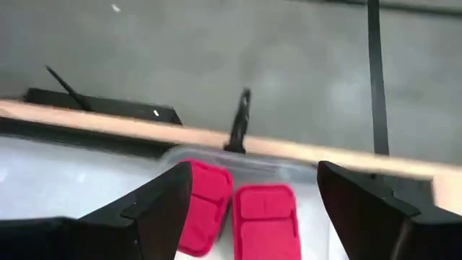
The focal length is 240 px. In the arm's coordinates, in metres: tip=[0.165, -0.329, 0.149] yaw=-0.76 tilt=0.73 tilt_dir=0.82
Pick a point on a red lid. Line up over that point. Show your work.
Red lid: at (265, 224)
Going straight down, the gripper lands at: (250, 190)
Offset right in the image ≈ 0.011 m
Offset up in the image ≈ -0.024 m
Image right, in the arm's axes = (cos(yaw), sin(yaw)) = (cos(-0.76), sin(-0.76)) = (0.725, -0.689)
Image up, in the arm's axes = (-sin(yaw), cos(yaw)) = (0.689, 0.725)
Move = offset right · image right + offset up · image up = 0.011 · (0.725, -0.689) + (-0.024) · (0.689, 0.725) = (-0.009, -0.025) m
New position = tip + move = (0.165, -0.329) + (-0.009, -0.025) = (0.156, -0.354) m
Distance to move = √((-0.009)² + (-0.025)²) = 0.027 m
Lined up to begin with (within 0.02 m)? 0.027 ≥ 0.02, so no
